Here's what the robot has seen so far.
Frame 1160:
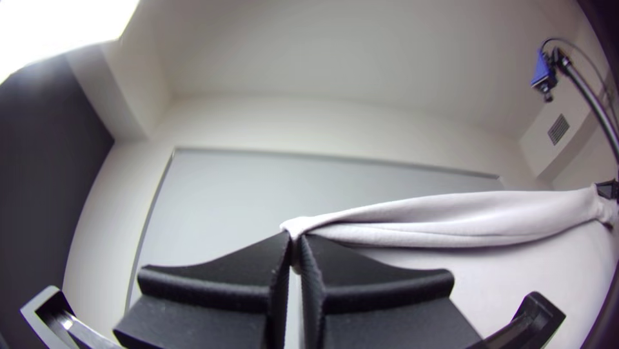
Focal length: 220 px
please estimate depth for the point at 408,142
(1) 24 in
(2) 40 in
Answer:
(2)
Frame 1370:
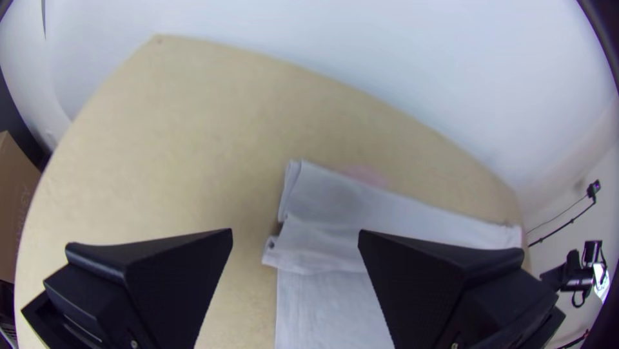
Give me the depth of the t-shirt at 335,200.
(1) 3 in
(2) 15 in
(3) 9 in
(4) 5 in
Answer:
(3)
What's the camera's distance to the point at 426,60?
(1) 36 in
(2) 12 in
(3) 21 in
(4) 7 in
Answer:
(2)
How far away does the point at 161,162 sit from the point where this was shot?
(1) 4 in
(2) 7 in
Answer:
(2)
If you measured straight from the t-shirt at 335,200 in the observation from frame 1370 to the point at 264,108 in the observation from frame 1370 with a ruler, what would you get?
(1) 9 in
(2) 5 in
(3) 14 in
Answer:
(2)
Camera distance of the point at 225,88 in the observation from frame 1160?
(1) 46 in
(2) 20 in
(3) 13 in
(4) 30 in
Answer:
(1)
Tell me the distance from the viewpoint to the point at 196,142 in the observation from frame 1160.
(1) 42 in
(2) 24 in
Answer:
(1)
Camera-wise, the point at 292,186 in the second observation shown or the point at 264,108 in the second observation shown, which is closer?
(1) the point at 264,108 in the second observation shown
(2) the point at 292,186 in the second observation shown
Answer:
(2)
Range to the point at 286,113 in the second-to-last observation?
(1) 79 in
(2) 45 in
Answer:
(2)
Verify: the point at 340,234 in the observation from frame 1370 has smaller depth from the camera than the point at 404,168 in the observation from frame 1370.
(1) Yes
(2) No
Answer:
(1)
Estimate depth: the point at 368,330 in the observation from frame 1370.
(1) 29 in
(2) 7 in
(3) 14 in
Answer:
(2)
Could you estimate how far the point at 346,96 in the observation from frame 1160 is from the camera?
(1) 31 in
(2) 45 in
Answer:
(2)
